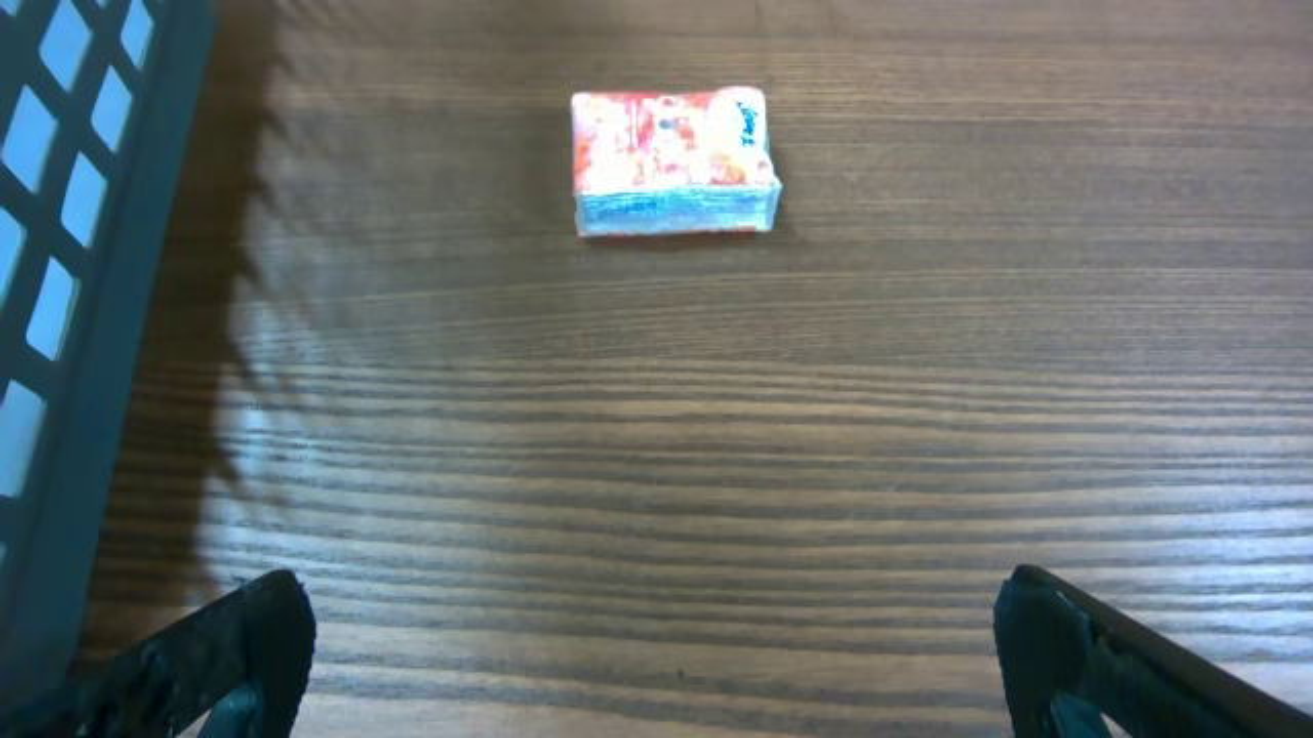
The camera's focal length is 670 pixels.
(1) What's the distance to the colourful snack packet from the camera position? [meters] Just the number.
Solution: 0.238
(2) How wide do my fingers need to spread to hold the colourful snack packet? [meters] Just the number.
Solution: 0.069
